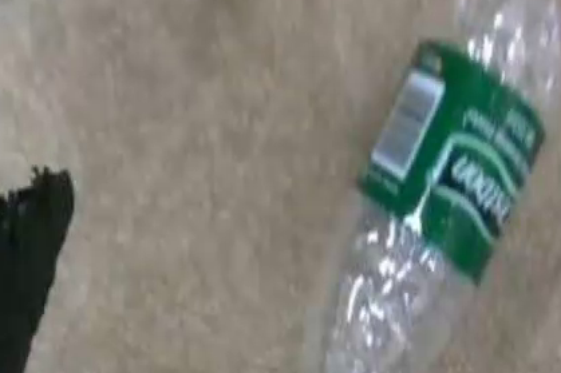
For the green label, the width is 56 mm.
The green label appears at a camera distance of 245 mm.
